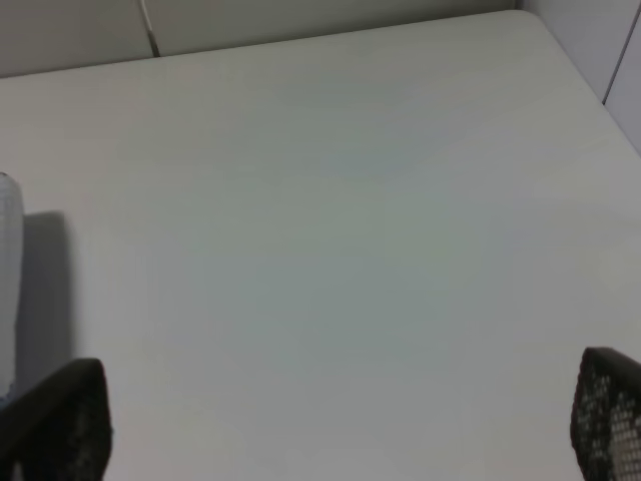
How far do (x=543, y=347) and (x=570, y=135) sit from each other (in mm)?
227

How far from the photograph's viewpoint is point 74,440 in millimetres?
96

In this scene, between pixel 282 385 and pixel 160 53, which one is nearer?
pixel 282 385

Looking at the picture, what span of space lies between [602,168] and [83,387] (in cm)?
51.4

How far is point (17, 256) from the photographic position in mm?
448

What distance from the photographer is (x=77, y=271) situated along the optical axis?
0.48 m

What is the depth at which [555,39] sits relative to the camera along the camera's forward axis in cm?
65.0

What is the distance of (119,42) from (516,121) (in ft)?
1.34

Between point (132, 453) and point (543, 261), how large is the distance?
31.9 cm

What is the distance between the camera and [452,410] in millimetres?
392

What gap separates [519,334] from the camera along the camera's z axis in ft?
1.40

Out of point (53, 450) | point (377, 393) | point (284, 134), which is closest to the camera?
point (53, 450)

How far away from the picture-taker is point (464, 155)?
543 millimetres

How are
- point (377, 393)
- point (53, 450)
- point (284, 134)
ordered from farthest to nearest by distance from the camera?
point (284, 134)
point (377, 393)
point (53, 450)

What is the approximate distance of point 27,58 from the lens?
64.0 cm

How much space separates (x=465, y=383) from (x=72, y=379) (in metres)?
0.34

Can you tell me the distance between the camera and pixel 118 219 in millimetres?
511

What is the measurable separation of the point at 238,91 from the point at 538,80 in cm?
29.8

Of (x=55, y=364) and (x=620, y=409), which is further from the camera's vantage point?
(x=55, y=364)

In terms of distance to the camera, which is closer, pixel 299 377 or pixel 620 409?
pixel 620 409

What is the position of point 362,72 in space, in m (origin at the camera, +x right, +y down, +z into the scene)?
(0.039, -0.173, 0.629)

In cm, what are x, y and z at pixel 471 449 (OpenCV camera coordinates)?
(9.0, 12.7, 37.5)

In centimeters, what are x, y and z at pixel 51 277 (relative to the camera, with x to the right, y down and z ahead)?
(-21.0, 2.8, 47.5)
